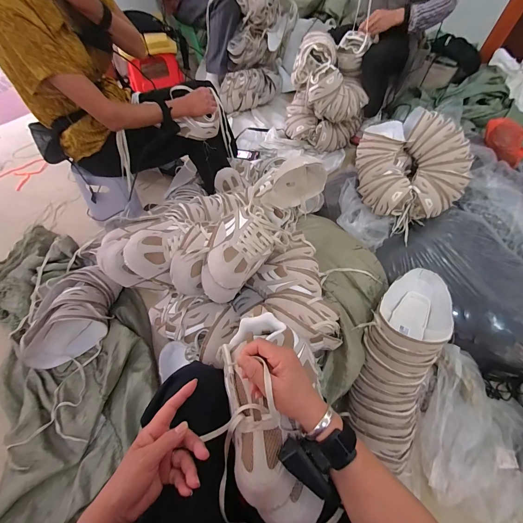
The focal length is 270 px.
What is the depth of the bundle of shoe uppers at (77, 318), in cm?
82.6
